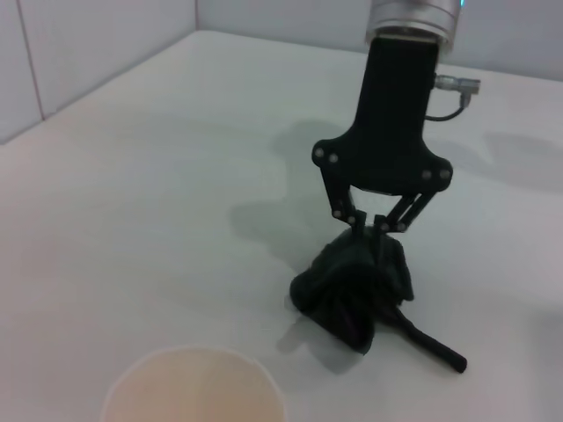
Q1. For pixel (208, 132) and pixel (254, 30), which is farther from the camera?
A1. pixel (254, 30)

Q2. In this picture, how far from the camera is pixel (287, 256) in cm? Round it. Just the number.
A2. 42

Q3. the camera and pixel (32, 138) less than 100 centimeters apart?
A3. yes

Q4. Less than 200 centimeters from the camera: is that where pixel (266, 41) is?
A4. yes

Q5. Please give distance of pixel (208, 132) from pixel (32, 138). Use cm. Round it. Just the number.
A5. 18

